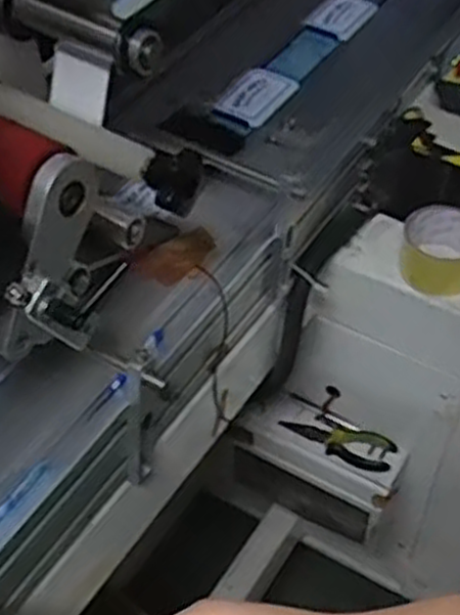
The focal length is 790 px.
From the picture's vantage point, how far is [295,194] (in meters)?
0.717

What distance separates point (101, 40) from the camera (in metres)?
0.597

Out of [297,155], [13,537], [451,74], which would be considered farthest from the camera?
[451,74]

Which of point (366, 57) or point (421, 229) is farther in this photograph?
point (366, 57)

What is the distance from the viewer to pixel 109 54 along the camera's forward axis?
59.9cm

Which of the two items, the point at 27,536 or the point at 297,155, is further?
the point at 297,155

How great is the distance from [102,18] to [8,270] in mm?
206

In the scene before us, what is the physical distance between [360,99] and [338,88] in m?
0.028

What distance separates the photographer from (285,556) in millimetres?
1311

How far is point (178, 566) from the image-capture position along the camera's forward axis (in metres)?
1.217

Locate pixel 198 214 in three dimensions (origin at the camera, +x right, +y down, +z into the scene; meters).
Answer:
(-0.027, -0.083, 0.755)

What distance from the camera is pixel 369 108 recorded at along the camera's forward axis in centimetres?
90.6

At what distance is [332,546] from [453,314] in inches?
25.61

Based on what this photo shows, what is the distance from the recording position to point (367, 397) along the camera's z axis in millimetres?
983

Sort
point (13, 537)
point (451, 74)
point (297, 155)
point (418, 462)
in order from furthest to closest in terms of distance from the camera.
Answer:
point (418, 462) → point (451, 74) → point (297, 155) → point (13, 537)

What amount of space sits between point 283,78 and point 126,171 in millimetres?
354

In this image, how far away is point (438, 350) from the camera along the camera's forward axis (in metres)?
0.849

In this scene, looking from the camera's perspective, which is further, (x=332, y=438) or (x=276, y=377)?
(x=332, y=438)

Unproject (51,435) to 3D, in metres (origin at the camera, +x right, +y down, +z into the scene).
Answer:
(-0.133, 0.098, 0.606)

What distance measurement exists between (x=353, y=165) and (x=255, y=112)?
0.382 ft

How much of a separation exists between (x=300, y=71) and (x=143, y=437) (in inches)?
18.76

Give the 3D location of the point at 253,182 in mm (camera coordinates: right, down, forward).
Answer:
(23, -110, 741)

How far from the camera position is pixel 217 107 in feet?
2.850
